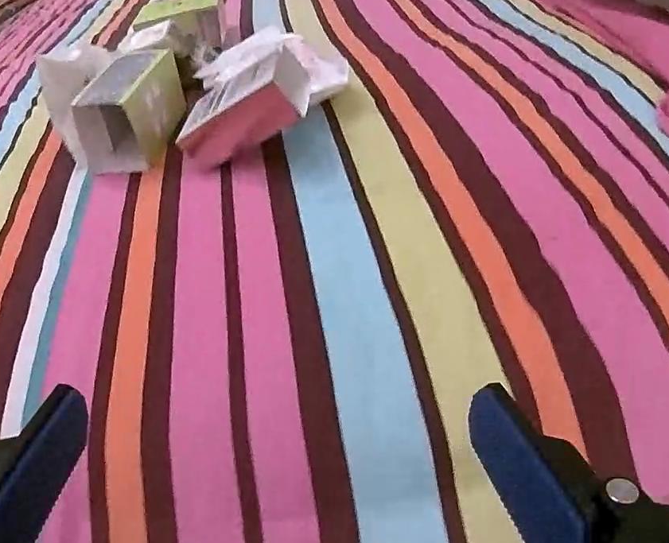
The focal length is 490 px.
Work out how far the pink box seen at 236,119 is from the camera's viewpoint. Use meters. Close to 0.265 m.
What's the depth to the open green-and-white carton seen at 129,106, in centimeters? 26.9 cm or so.
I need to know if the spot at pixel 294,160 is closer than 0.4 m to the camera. Yes
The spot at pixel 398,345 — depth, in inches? Estimated at 8.0 in.
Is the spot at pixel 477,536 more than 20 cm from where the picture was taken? No
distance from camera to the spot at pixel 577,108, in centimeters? Roughly 31.5 cm.
